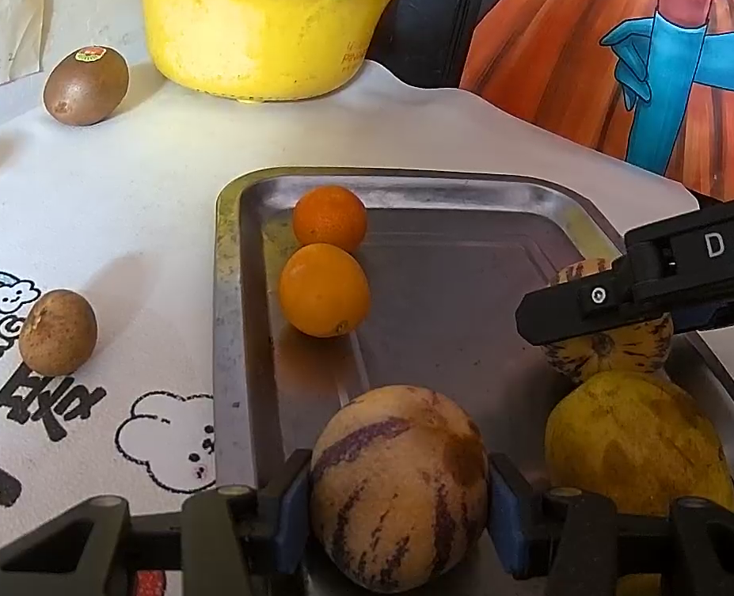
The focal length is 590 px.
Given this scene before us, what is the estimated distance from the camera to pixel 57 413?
0.556 feet

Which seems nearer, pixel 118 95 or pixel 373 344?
pixel 373 344

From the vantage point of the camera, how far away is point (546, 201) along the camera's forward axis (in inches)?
12.82

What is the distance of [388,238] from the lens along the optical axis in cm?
28.3

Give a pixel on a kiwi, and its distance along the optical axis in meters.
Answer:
(87, 85), 0.320 meters

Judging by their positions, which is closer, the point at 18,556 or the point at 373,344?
the point at 18,556

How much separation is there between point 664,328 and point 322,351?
0.405 feet

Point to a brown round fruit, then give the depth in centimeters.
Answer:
(58, 331), 17.2 centimeters

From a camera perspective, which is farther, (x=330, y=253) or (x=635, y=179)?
(x=635, y=179)

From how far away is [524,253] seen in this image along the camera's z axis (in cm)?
29.2

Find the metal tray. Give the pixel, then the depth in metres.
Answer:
[233, 331], 0.198 metres

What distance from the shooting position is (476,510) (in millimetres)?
125

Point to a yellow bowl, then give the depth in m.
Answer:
(252,30), 0.342 m

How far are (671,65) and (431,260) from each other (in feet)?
1.91

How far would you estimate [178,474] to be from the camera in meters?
0.16

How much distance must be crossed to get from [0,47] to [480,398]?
1.160 ft

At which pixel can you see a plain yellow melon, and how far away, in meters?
[640,449], 0.138 meters

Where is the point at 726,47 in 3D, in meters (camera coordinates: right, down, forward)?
(0.454, -0.331, 0.603)

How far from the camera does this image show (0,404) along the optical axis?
0.17 meters

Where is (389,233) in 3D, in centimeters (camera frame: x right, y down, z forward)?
(1.1, -3.1, 28.7)

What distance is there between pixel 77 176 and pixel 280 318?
0.525 ft

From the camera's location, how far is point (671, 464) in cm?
13.4
